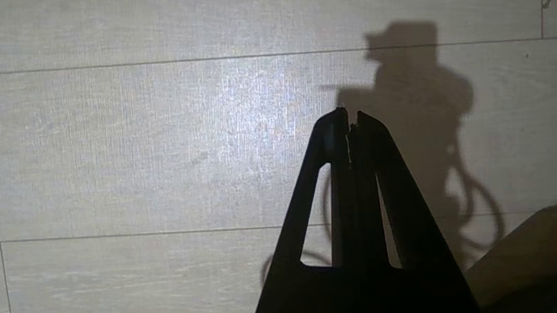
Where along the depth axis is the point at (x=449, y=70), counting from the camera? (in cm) 51.5 centimetres
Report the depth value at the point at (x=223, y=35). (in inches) 20.8 inches
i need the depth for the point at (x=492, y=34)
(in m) 0.505 metres
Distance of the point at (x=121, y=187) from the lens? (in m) 0.563 metres
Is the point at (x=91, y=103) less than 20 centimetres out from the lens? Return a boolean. false
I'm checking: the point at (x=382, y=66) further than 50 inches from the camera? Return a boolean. false
